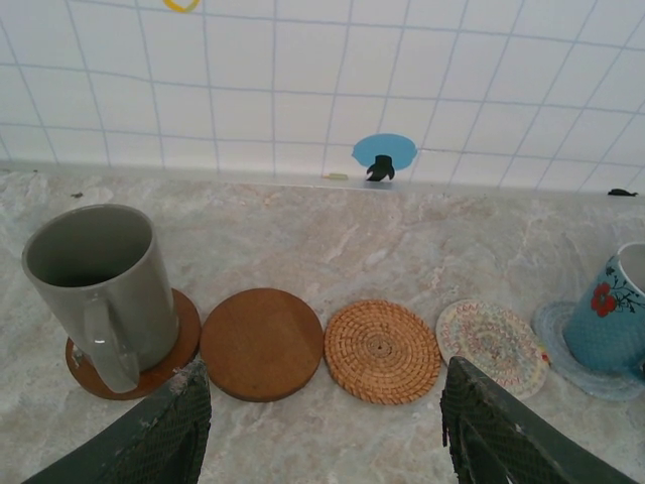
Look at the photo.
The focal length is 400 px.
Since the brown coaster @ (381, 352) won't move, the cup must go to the right in the image to meet it.
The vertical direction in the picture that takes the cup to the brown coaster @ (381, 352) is down.
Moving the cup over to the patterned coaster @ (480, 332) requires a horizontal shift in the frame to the right.
